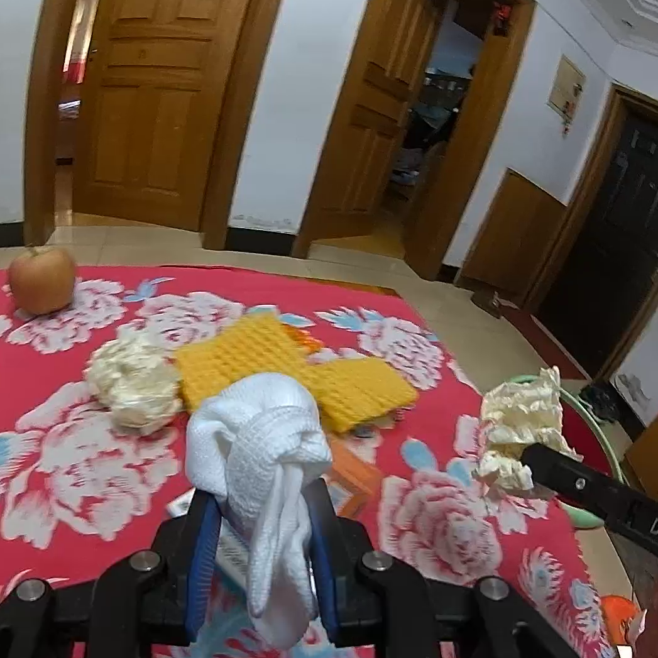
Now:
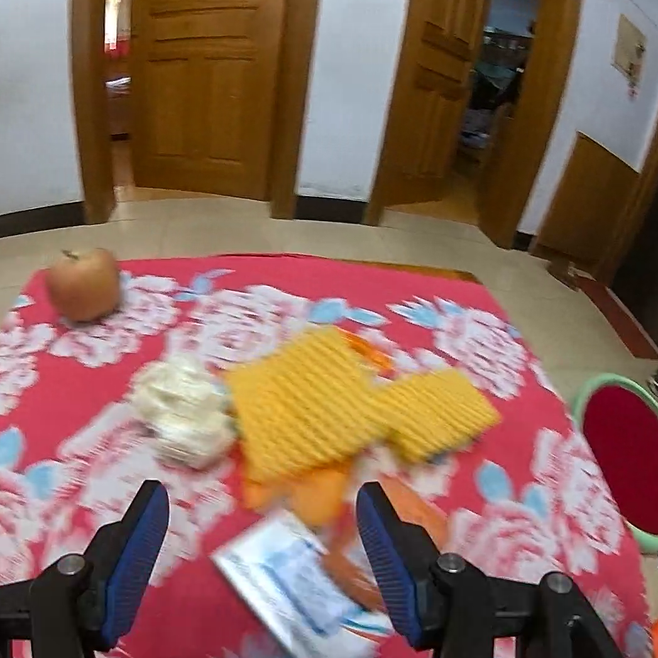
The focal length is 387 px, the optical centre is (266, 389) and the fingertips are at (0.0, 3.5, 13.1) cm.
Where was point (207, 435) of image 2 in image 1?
[162, 401]
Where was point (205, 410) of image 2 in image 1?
[159, 379]
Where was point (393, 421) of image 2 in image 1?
[324, 395]
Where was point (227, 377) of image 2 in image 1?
[175, 357]
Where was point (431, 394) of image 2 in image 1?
[358, 377]
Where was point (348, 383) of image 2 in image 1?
[284, 360]
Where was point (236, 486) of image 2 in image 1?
[181, 451]
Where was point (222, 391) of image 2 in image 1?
[172, 366]
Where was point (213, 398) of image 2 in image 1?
[166, 369]
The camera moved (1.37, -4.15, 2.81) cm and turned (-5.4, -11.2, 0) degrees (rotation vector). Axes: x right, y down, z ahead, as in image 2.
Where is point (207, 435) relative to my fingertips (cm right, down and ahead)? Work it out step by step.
In image 1: (162, 401)
Lens distortion: small
Corrected for the turn = (162, 401) rotated by (5.4, 11.2, 0) degrees = (240, 365)
Shift in y = 365 - 435 = -70 px
Pixels from centre = 365 - 389 = -24 px
Depth = (focal length · move down - pixels from centre · move ahead) / shift = (387 · (-4.15) - (-24) · 2.81) / (-70) = (-1606.05 - (-67.44)) / (-70) = -1538.61 / (-70) = 22.0 cm
Right of the camera = (x - centre x) · depth / focal length = (207 - 266) · 22.0 / 387 = -3.4 cm
Down from the camera = (y - centre y) · depth / focal length = (435 - 389) · 22.0 / 387 = 2.6 cm
Offset = (right, down, depth) - fingertips = (-3.4, 2.6, 22.0) - (0.0, 3.5, 13.1) = (-3.4, -0.9, 8.9) cm
Between the fingers? no
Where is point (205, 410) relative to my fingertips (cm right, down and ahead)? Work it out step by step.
In image 1: (159, 379)
Lens distortion: small
Corrected for the turn = (159, 379) rotated by (5.4, 11.2, 0) degrees = (237, 343)
Shift in y = 343 - 410 = -67 px
Pixels from centre = 343 - 389 = -46 px
Depth = (focal length · move down - pixels from centre · move ahead) / shift = (387 · (-4.15) - (-46) · 2.81) / (-67) = (-1606.05 - (-129.26)) / (-67) = -1476.79 / (-67) = 22.0 cm
Right of the camera = (x - centre x) · depth / focal length = (205 - 266) · 22.0 / 387 = -3.5 cm
Down from the camera = (y - centre y) · depth / focal length = (410 - 389) · 22.0 / 387 = 1.2 cm
Offset = (right, down, depth) - fingertips = (-3.5, 1.2, 22.0) - (0.0, 3.5, 13.1) = (-3.5, -2.3, 8.9) cm
Between the fingers? no
